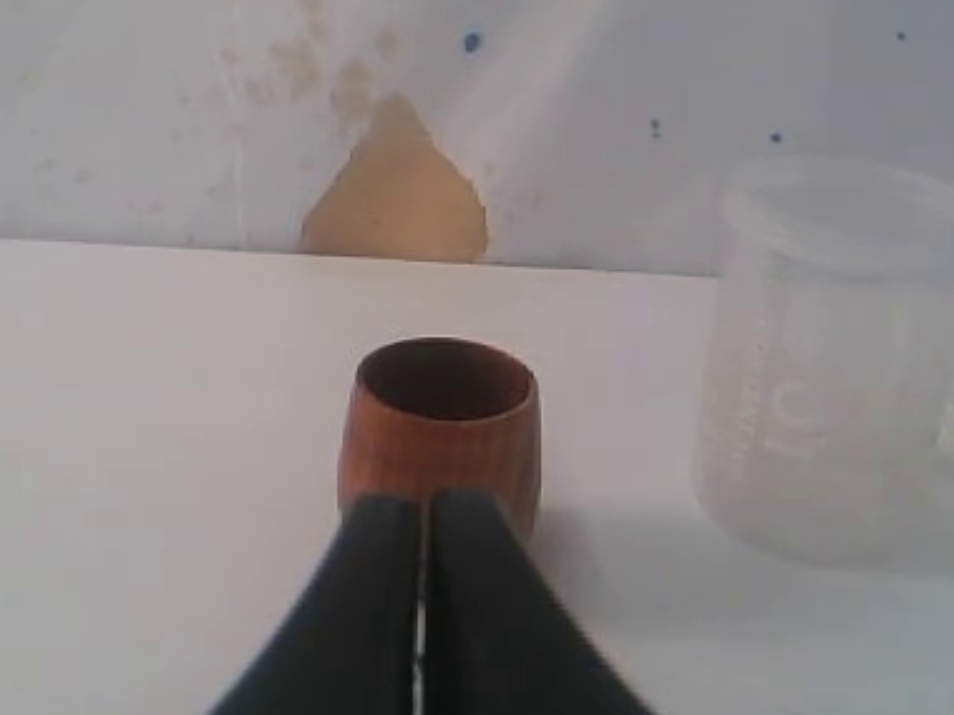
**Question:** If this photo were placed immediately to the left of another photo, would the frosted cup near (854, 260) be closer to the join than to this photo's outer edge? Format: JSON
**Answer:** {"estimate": "yes"}

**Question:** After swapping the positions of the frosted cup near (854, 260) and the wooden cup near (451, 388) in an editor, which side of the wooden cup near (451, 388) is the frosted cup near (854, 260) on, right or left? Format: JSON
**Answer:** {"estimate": "left"}

